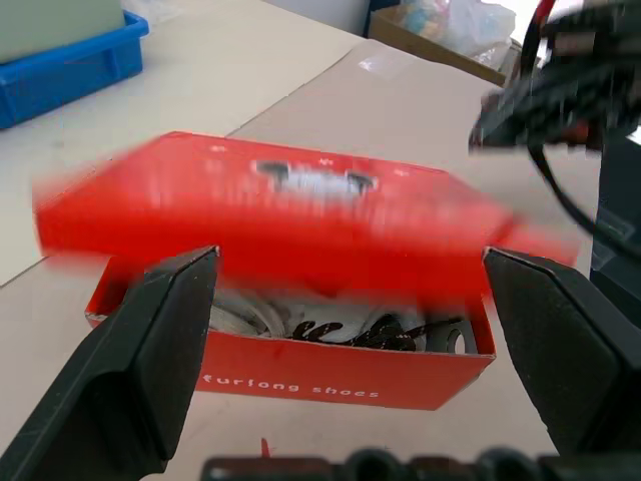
Any idea how far the surface at 532,279 is from the surface at 452,441? I need it in centimeters. Just the number.
19.1

Estimate the camera's range to the surface at 452,441. I need it in centimeters. Just the number.
23.3

what is distance of the surface at 612,16 to the camera
I need it in centimeters. Just the number.
16.5

Tell me the distance between the camera and the surface at 413,403. I need it in centimeters. Just the number.
24.0

What's the depth of the surface at 36,286 in this frame? I need it in centimeters. Just the number.
27.7

